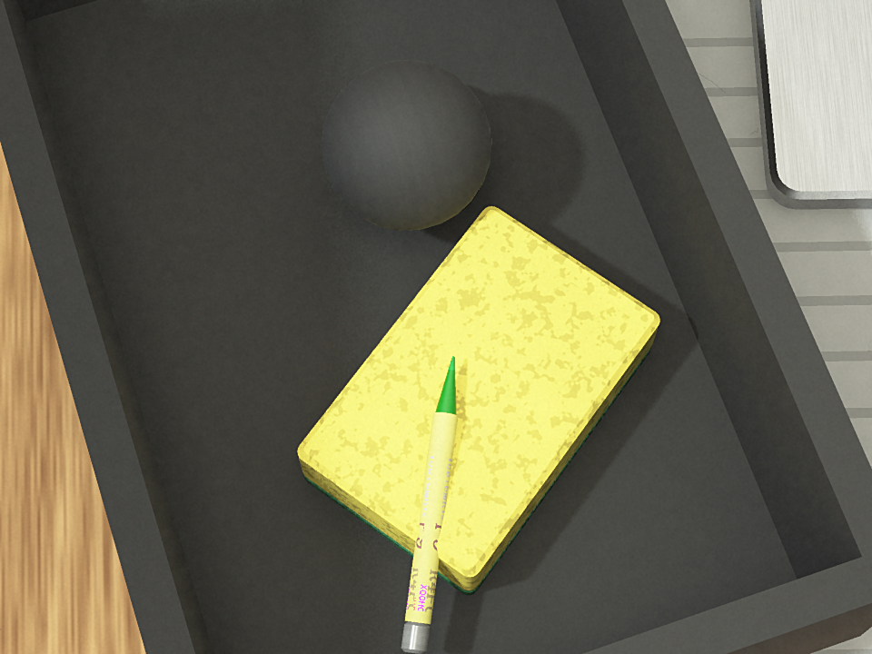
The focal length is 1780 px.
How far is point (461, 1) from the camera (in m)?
0.615
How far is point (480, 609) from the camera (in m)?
0.542
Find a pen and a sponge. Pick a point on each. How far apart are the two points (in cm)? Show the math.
Pen: at (431, 519), depth ≈ 51.9 cm
Sponge: at (511, 394), depth ≈ 53.4 cm
Gap in the image plane ≈ 4.3 cm
Depth gap = 53.4 − 51.9 = 1.5 cm
Straight-line distance = √(gap in the image plane² + depth gap²) = √(4.3² + 1.5²) = 4.6 cm
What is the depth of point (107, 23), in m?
0.612
